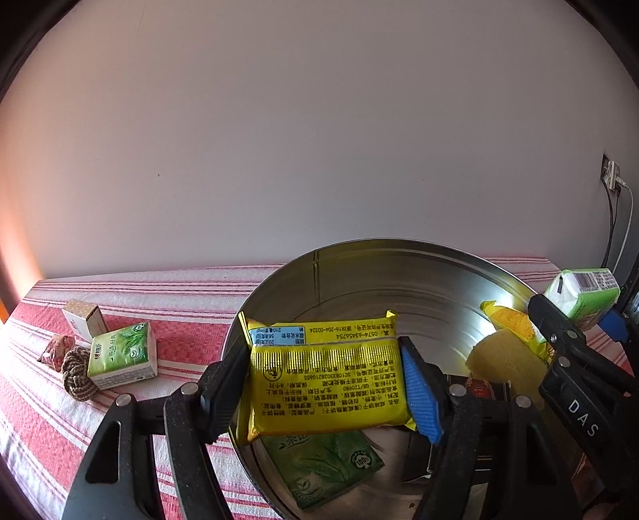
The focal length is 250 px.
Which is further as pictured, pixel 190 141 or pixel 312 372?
pixel 190 141

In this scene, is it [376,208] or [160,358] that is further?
[376,208]

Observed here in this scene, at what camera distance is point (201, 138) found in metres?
0.232

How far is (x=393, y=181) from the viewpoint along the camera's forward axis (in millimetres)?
282

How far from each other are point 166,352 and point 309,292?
154mm

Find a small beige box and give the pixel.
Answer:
[86, 319]

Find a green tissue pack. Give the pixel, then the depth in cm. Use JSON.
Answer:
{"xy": [323, 464], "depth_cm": 10.1}

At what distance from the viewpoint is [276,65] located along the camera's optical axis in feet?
0.639

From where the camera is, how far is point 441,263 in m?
0.238

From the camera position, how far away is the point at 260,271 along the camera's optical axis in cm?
31.2

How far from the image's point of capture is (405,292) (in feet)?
0.843

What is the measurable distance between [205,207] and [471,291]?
1.086ft

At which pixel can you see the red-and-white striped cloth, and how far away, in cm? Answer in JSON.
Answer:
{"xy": [180, 304], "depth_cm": 25.4}

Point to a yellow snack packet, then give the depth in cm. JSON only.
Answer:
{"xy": [326, 380], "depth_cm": 8.8}

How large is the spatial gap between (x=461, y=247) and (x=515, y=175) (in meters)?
0.159

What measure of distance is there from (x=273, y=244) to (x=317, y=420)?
263 mm

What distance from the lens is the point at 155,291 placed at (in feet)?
0.891

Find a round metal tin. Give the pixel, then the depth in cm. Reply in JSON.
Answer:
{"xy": [399, 272], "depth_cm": 25.1}

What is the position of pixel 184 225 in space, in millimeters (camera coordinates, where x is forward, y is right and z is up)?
(290, -184, 65)

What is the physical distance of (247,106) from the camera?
0.219 meters

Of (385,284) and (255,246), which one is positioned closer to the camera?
(385,284)

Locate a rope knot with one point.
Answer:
(78,374)

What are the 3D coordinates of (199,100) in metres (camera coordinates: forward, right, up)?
(0.205, -0.141, 0.201)
